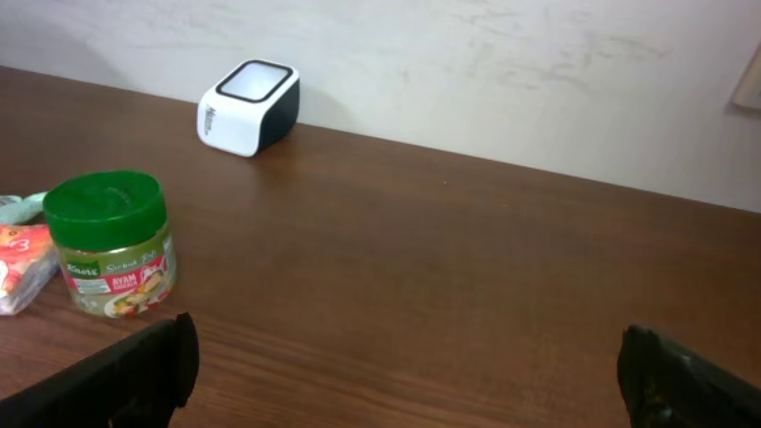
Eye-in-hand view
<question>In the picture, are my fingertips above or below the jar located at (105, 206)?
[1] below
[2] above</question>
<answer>[1]</answer>
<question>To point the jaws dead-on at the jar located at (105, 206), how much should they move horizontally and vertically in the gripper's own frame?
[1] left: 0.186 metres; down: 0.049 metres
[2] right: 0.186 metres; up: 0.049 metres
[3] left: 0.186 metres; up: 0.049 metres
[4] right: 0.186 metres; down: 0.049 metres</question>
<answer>[1]</answer>
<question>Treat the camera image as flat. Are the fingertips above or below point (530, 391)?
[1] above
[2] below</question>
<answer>[1]</answer>
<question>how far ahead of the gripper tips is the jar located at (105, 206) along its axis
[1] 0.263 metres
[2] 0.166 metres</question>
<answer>[2]</answer>
